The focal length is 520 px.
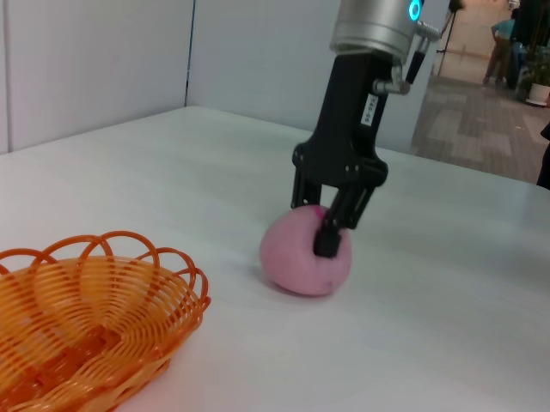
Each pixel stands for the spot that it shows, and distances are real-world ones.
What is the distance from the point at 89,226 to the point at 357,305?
21.8 cm

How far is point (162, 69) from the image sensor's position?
0.762m

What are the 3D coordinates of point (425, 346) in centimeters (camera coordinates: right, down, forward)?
(9.9, 8.7, 33.4)

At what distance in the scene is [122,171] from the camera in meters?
0.541

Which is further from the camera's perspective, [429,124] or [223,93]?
[429,124]

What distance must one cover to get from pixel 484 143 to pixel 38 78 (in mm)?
2443

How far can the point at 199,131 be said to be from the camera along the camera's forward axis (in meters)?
0.725

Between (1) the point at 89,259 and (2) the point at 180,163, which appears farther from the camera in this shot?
(2) the point at 180,163

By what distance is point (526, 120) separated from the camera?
3349mm

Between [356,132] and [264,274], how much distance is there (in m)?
0.129

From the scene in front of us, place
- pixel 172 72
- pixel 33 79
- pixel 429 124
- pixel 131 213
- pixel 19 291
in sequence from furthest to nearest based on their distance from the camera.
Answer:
pixel 429 124 → pixel 172 72 → pixel 33 79 → pixel 131 213 → pixel 19 291

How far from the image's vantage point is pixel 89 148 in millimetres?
589

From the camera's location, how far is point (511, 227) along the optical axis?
0.554 metres

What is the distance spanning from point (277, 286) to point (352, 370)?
0.301 ft

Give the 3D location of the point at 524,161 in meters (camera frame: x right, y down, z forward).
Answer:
(1.158, -0.212, 2.399)

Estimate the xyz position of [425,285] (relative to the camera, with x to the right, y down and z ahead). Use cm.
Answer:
(12.1, 6.0, 40.8)

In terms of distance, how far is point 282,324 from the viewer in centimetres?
33.2

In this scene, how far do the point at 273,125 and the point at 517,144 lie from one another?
7.483ft

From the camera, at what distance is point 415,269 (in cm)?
43.0

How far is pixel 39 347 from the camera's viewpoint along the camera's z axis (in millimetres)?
273

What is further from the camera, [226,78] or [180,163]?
[226,78]

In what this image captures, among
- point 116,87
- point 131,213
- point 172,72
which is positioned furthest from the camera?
point 172,72

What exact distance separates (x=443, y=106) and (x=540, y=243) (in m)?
3.058
